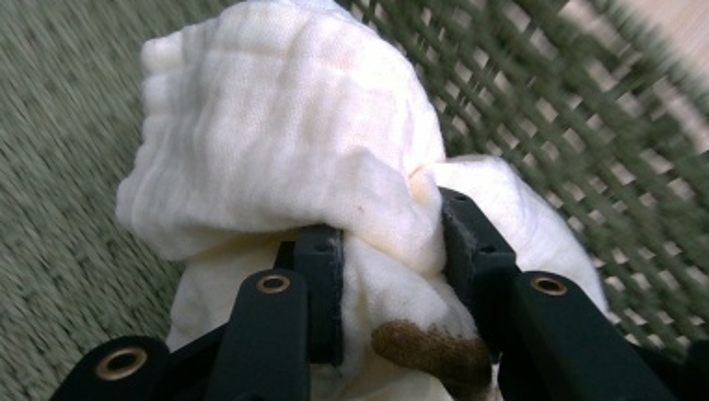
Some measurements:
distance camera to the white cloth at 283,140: 9.6cm
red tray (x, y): not in the image
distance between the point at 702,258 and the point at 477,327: 8.5cm
